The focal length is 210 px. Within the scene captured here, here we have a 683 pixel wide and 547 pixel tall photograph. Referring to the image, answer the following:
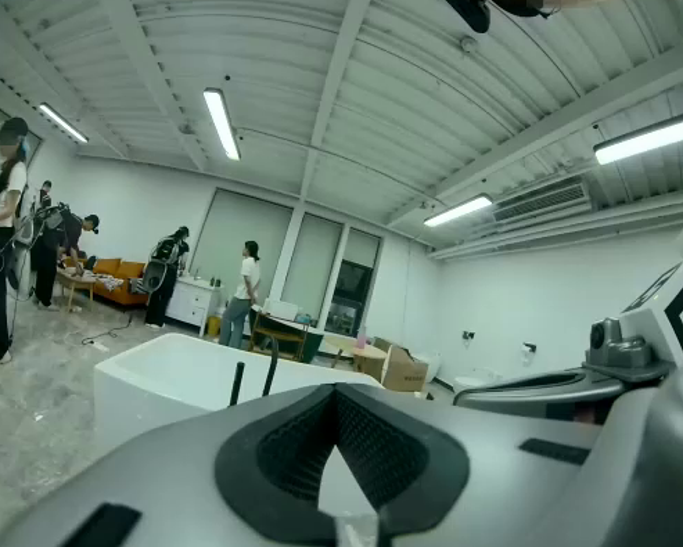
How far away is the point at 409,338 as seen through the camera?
402.2 cm

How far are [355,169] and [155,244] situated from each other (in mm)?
3551

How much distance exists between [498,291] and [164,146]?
5986 millimetres

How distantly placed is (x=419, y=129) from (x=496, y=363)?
3.202 metres

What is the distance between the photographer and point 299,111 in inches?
73.34

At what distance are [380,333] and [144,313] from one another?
4099 mm

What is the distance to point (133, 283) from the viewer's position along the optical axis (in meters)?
2.228

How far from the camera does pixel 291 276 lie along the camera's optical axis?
3666 millimetres

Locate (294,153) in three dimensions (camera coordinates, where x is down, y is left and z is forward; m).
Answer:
(-1.647, 0.619, 2.591)

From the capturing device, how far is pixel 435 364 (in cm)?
327.8

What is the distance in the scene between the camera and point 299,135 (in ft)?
7.336

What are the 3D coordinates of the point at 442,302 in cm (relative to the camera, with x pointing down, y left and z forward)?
(57.8, -207.6, 404.5)

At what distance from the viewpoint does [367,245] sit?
4126 mm

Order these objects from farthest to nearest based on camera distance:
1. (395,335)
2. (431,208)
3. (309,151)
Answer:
(395,335), (431,208), (309,151)

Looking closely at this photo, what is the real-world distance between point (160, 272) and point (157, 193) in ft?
6.241

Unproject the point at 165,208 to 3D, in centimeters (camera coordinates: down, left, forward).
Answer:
(-122.6, 313.2, 297.2)

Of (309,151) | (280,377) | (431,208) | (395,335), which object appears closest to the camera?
(280,377)

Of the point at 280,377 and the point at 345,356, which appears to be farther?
the point at 345,356

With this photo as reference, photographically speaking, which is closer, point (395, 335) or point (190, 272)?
point (190, 272)

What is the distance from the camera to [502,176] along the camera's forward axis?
193.1 cm

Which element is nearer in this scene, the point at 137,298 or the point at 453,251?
the point at 137,298

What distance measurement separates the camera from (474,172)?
1895mm

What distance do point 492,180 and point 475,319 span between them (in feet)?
7.287
